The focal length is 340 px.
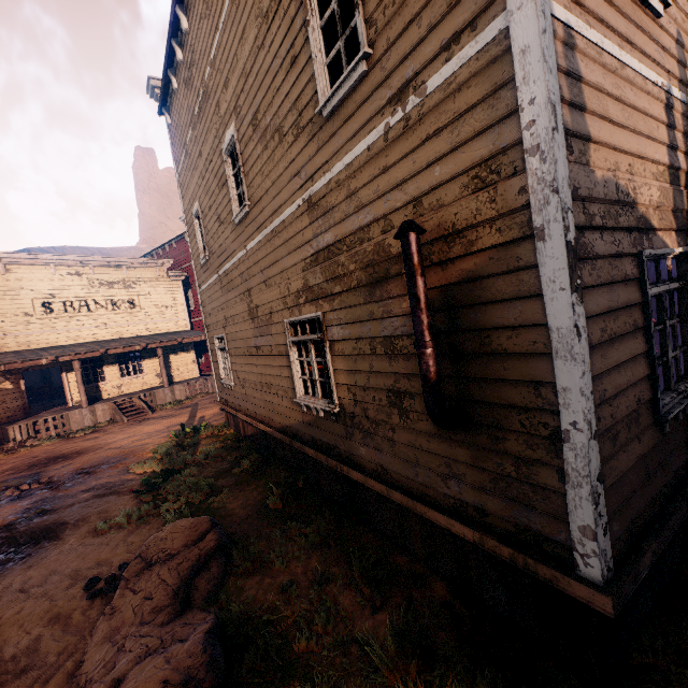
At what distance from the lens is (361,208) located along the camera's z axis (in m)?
3.96

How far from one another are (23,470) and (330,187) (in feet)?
45.9

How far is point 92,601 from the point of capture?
4629mm

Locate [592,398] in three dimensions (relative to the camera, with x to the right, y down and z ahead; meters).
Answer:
(1.75, 0.38, 2.42)

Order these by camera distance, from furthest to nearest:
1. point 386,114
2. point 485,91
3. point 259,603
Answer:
point 259,603
point 386,114
point 485,91

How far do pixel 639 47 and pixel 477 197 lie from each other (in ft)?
7.55

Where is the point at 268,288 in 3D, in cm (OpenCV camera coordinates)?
(-150, -109, 679)

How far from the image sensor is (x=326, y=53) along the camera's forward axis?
13.7 feet

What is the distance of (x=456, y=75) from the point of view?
2.72m

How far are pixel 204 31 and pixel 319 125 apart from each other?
17.9 feet

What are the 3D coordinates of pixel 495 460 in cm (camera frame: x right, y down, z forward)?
(133, 103, 303)

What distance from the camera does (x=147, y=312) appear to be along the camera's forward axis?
70.2 ft

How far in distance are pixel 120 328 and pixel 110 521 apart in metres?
16.5

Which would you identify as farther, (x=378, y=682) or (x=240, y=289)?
(x=240, y=289)

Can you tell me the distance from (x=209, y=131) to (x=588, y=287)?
892cm

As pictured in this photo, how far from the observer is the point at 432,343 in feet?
9.62

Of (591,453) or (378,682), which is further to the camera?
(378,682)

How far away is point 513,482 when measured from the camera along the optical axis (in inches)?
115

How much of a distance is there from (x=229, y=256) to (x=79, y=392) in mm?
13995

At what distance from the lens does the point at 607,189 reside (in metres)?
2.70

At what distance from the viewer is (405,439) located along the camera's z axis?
4.00 m

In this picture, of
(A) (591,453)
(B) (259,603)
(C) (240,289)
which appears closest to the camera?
(A) (591,453)

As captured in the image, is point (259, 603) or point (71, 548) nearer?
point (259, 603)
